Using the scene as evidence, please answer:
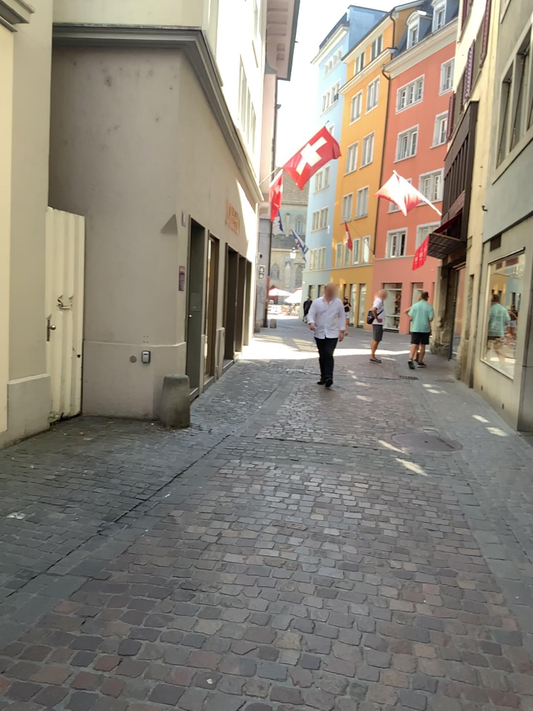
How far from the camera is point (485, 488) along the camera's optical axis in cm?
480

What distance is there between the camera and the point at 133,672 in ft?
7.24

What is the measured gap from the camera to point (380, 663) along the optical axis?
2.35 metres

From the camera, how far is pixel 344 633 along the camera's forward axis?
2.54 meters

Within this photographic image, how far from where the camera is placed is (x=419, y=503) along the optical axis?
4.32 meters

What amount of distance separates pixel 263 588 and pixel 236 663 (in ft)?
1.98

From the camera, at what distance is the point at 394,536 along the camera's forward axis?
365 cm

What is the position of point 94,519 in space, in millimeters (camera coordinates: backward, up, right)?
(-3676, -1026, -1071)

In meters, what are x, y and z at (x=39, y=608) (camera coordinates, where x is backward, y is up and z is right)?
(-2.64, -1.13, -1.01)

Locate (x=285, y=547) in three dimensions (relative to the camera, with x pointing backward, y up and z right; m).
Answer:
(-3.38, -1.10, 0.10)

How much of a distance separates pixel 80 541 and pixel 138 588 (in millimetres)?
695

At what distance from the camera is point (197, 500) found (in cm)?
412

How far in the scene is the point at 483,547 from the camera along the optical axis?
360cm

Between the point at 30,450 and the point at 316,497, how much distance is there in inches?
94.8

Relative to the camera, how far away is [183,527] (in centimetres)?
361
